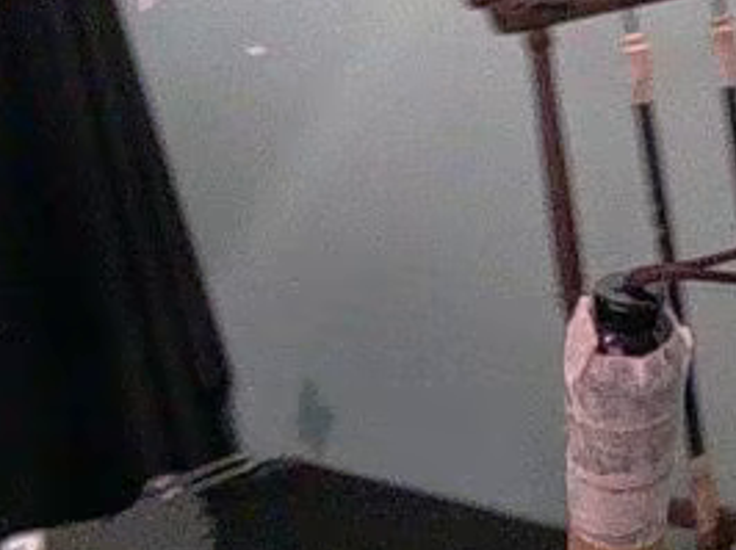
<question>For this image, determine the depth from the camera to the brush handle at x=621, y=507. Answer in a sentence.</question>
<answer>The camera sees the brush handle at x=621, y=507 at a depth of 12.1 centimetres.</answer>
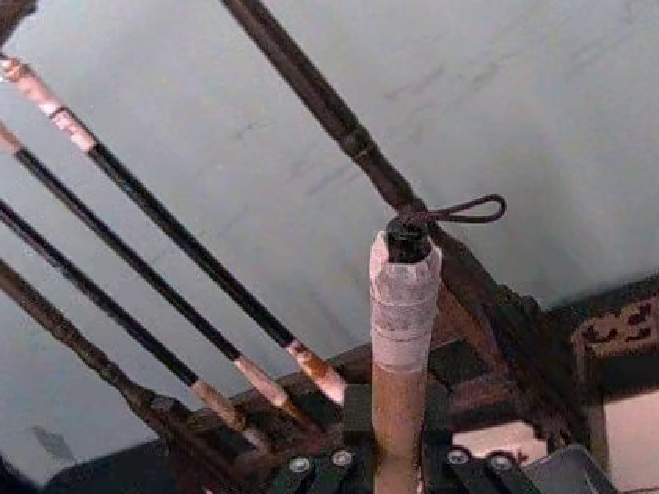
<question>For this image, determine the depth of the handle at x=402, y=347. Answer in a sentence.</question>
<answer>The camera sees the handle at x=402, y=347 at a depth of 13.8 centimetres.</answer>
